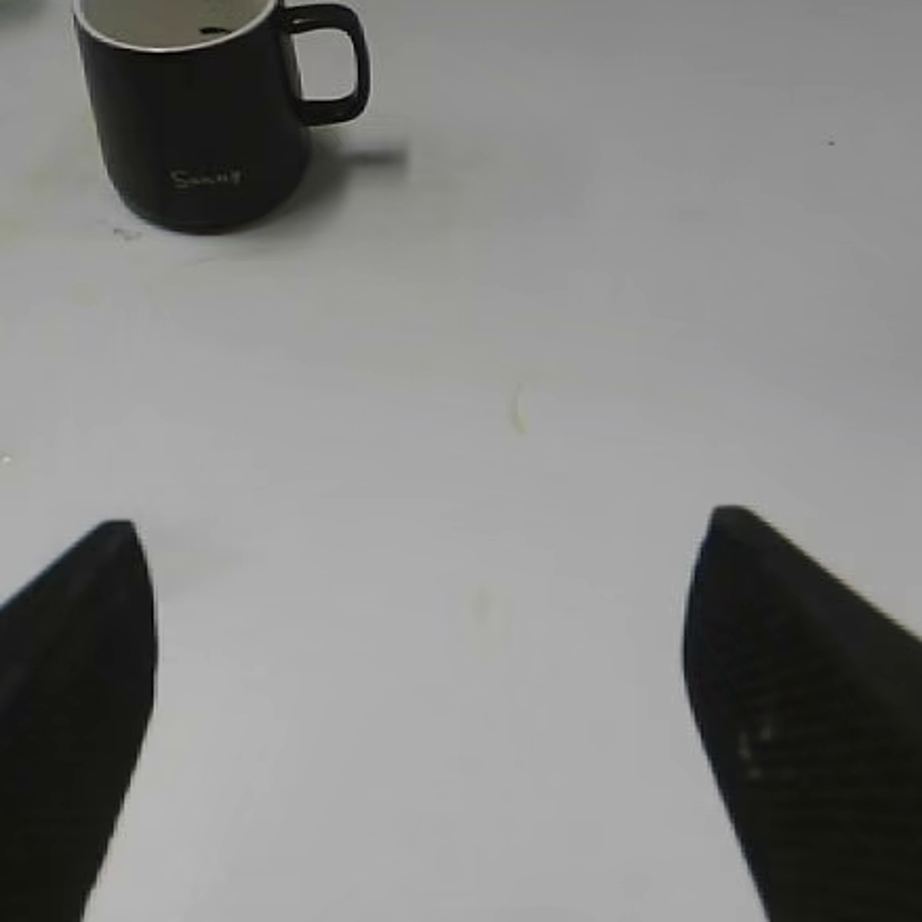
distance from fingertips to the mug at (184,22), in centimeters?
About 39cm straight-line.

